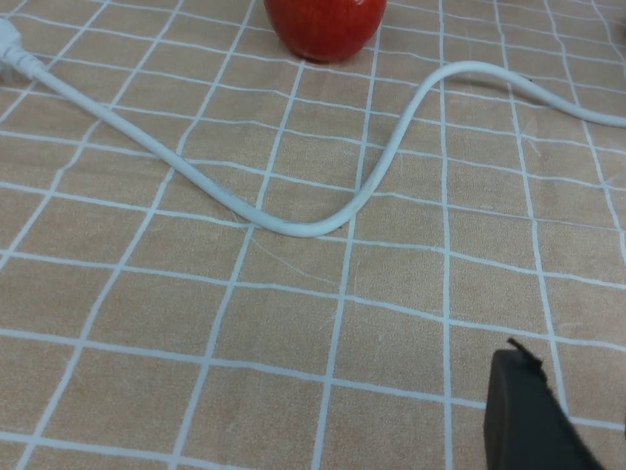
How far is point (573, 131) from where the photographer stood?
37.5 cm

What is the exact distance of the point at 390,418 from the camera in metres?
0.22

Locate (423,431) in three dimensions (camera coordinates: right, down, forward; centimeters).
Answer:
(4.2, 7.5, 22.1)

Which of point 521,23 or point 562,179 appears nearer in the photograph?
point 562,179

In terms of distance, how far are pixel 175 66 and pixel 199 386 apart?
0.721 ft

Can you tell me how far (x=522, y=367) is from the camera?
0.329ft

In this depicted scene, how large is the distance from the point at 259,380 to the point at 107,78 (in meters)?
0.22

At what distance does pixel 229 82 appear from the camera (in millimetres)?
367

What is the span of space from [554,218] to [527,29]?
23.5cm

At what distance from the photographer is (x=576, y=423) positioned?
0.23 meters

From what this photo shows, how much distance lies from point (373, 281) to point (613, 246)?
0.14 metres

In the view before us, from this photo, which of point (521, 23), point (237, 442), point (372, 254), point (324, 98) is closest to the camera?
point (237, 442)

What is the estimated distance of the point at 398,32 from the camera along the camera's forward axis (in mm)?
442

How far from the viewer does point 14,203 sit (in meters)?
0.28

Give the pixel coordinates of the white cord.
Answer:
[299,228]

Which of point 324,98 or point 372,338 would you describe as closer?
point 372,338

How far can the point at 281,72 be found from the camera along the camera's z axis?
0.38 meters

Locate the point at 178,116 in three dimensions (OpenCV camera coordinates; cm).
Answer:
(-7.5, -6.6, 33.8)
